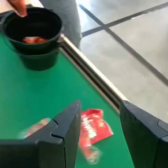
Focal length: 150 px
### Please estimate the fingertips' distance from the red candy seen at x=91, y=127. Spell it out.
twenty-six centimetres

